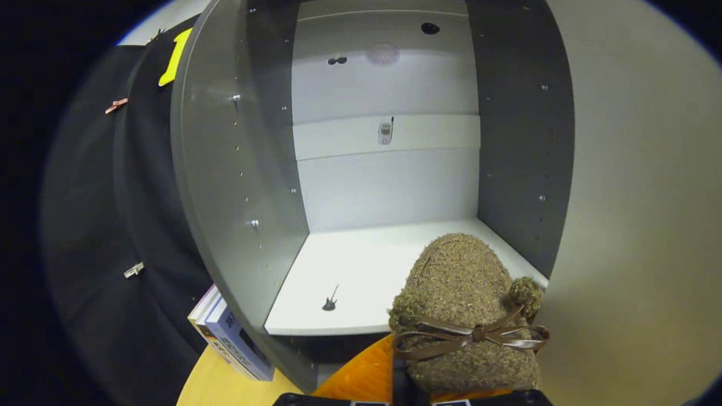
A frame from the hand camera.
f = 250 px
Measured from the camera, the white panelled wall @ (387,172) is 45.2 cm away.
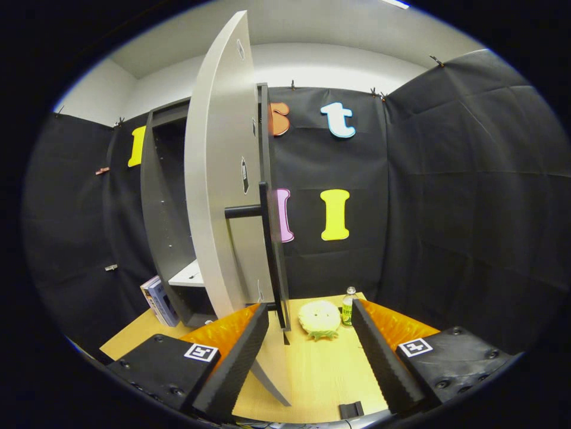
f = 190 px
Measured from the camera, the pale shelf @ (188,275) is 56.1 cm away.
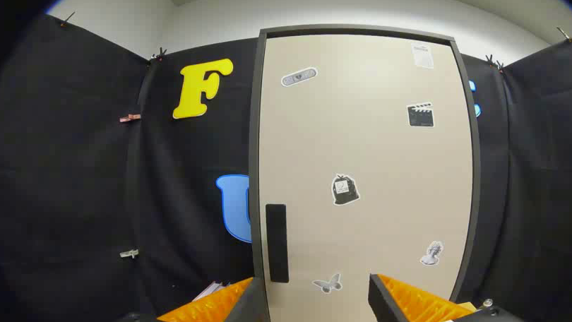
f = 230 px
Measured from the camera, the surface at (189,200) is 85.8 cm away.
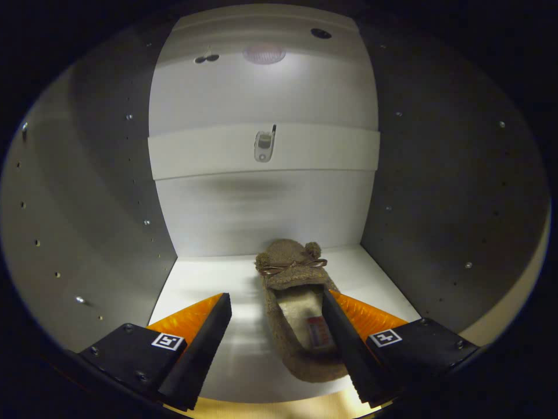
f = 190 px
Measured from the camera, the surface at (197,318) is 9.5 cm away.
